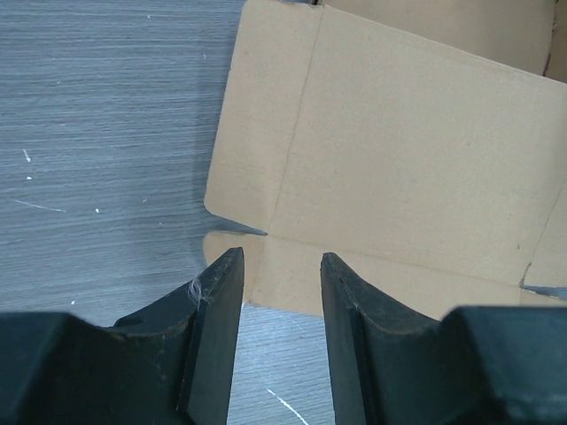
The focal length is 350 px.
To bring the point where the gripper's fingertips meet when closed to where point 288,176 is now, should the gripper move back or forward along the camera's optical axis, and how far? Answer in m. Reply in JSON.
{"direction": "forward", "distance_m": 0.143}

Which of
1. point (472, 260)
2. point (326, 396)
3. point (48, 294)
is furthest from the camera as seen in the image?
point (472, 260)

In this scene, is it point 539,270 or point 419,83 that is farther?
point 539,270

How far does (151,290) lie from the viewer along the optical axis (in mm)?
275

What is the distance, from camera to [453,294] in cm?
31.6

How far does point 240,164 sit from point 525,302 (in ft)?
0.975

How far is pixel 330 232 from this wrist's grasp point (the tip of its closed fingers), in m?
0.155

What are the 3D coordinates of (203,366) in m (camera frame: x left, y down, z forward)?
(0.018, 0.034, 0.077)

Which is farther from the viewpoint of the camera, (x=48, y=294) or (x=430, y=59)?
(x=430, y=59)

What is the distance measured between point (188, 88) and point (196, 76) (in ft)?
0.042

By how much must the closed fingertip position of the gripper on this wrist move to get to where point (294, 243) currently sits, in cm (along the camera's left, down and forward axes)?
(-1.1, 0.8, 14.6)

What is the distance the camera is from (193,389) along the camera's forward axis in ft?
0.230

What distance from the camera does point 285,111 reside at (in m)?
0.290

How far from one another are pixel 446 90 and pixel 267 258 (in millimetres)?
217

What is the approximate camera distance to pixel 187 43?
11.50 inches

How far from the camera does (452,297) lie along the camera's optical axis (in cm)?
31.6

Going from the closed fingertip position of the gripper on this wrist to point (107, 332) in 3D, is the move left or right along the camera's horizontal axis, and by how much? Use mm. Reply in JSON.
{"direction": "left", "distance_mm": 20}

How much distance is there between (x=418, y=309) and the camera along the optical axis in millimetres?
310

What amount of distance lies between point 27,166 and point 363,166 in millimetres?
270

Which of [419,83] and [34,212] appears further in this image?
[419,83]

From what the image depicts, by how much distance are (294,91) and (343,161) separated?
0.072 meters

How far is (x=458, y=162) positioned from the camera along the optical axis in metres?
0.314

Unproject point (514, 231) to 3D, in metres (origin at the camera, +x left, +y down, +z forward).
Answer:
(-0.217, 0.016, 0.324)

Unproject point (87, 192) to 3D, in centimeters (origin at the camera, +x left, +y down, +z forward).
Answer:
(15.5, -1.7, 27.1)

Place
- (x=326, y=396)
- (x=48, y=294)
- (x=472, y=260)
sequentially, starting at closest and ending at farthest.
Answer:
(x=48, y=294) → (x=326, y=396) → (x=472, y=260)

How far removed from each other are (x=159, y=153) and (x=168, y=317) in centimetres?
23.1

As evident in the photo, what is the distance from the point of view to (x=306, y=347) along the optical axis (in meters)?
0.293
